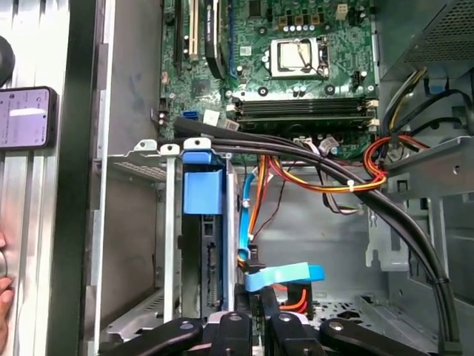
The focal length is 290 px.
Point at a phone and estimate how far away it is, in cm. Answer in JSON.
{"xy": [28, 109], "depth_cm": 35.9}
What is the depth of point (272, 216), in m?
0.33
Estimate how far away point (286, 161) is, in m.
0.33
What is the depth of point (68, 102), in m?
0.18
